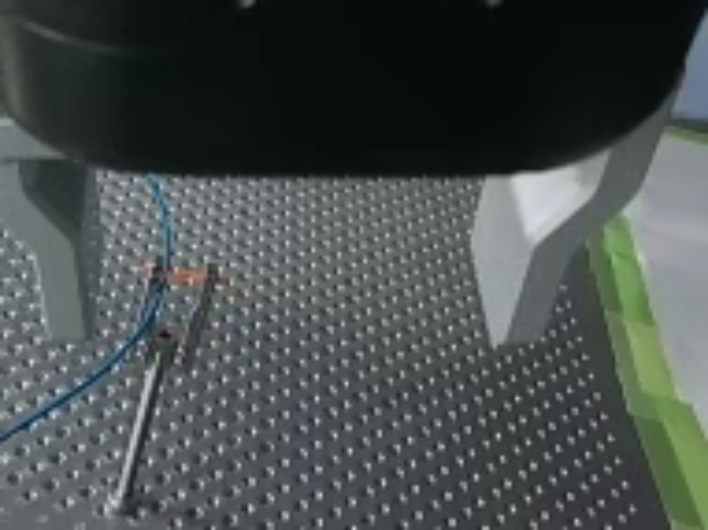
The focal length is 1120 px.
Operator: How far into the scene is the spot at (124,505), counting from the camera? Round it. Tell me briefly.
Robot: I'd estimate 0.60 meters.
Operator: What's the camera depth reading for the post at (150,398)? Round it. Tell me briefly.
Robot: I'd estimate 0.56 meters.
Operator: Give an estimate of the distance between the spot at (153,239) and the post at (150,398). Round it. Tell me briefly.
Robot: Looks like 0.26 meters.
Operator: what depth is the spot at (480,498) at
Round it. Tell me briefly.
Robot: About 0.69 meters.
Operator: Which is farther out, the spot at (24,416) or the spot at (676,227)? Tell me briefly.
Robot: The spot at (676,227) is the farther one.
